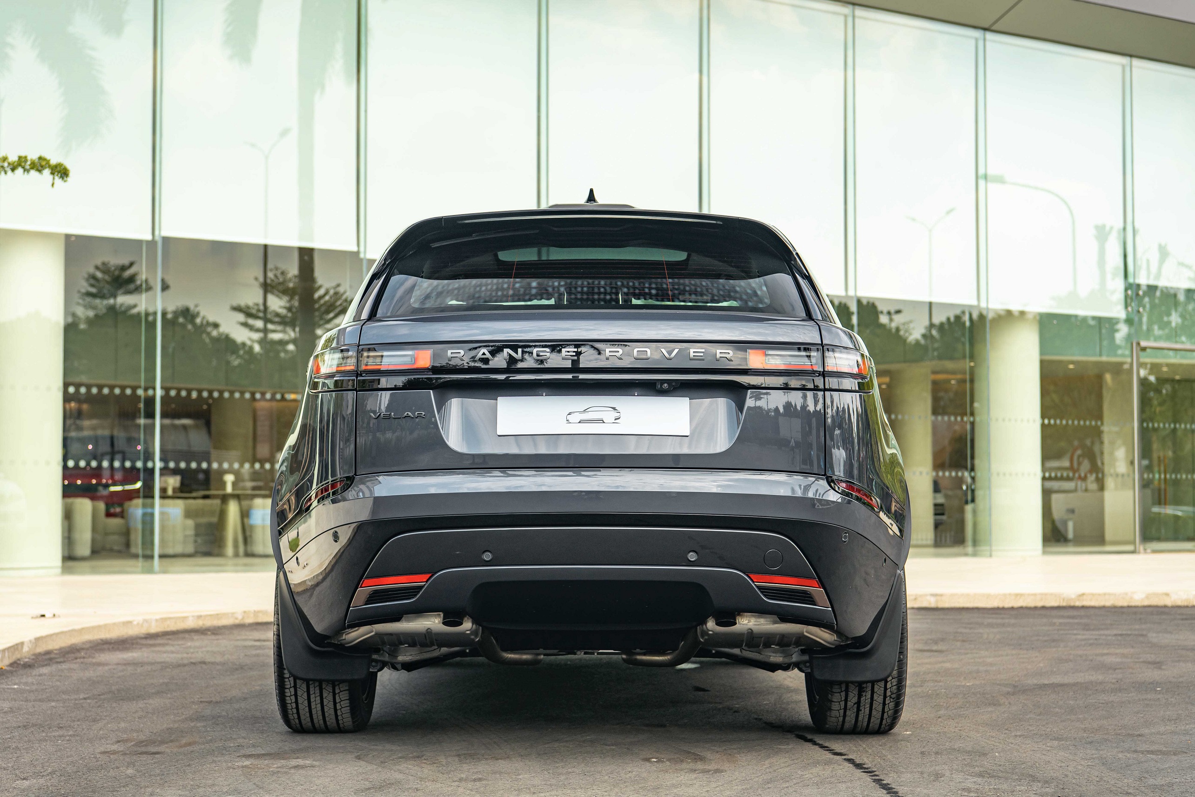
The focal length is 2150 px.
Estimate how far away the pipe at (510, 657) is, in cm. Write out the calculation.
Endpoints: (479, 637), (540, 663)
Actual size ≈ 18.9 cm
Size in the image = sqrt((540 - 479)^2 + (663 - 637)^2) = 66 px
Distance from the camera = focal length * actual size / size in the image = 2150 * 18.9 / 66 = 615.7 cm
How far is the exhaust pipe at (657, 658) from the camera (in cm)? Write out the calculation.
Endpoints: (623, 662), (698, 635)
Actual size ≈ 22.9 cm
Size in the image = sqrt((698 - 623)^2 + (662 - 635)^2) = 80 px
Distance from the camera = focal length * actual size / size in the image = 2150 * 22.9 / 80 = 615.4 cm
